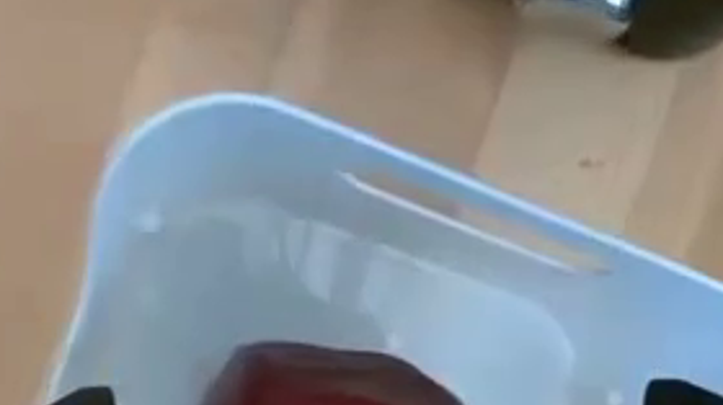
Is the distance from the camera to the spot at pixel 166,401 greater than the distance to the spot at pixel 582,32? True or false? false
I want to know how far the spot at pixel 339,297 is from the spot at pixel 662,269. approx. 8.9 cm
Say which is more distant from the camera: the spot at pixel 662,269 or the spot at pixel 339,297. the spot at pixel 339,297
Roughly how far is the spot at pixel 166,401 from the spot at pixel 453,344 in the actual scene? approx. 7.7 cm
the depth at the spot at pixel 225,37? approx. 21.8 cm
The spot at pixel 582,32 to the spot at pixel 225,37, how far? approx. 9.6 cm
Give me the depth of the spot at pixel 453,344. approx. 22.4 cm
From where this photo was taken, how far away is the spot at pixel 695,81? approx. 24.5 cm
